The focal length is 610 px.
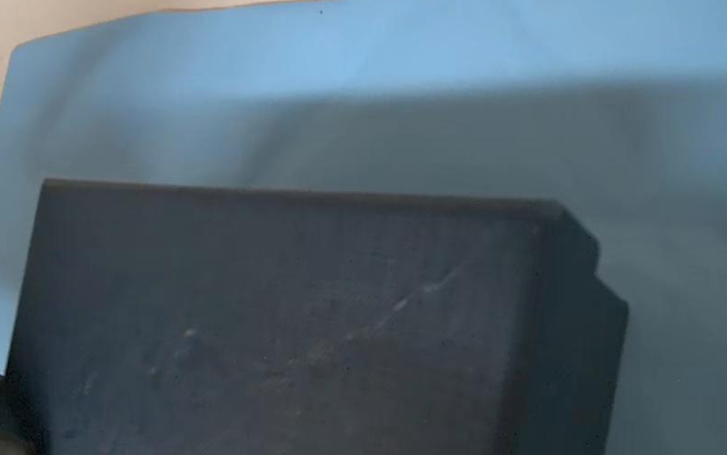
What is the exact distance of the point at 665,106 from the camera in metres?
0.153

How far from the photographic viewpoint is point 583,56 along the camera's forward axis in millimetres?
166

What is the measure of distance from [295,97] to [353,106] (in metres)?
0.026

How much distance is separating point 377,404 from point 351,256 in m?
0.023

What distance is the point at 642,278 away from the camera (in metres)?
0.145

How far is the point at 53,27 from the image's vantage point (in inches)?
12.75

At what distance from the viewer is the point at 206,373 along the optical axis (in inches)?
4.60

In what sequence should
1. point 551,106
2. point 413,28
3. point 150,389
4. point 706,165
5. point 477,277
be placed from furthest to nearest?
1. point 413,28
2. point 551,106
3. point 706,165
4. point 150,389
5. point 477,277

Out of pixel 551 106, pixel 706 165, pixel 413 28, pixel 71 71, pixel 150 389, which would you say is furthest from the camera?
pixel 71 71

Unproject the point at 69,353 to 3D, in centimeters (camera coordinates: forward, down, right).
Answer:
(14.2, 2.9, -7.3)

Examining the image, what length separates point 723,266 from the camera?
0.138 metres

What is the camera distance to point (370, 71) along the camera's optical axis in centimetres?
20.0

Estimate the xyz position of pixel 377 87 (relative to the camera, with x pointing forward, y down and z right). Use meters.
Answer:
(0.197, -0.039, 0.003)

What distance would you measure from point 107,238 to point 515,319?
0.325 feet

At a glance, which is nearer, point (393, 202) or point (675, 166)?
point (393, 202)

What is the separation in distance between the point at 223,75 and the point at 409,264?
165mm

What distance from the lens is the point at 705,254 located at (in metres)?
0.140

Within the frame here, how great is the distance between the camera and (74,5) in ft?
1.032

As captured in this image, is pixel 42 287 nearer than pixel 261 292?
No

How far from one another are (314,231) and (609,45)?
97mm

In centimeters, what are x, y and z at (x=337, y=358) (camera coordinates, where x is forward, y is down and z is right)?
(9.9, 2.1, -0.5)

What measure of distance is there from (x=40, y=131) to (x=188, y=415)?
0.800 ft
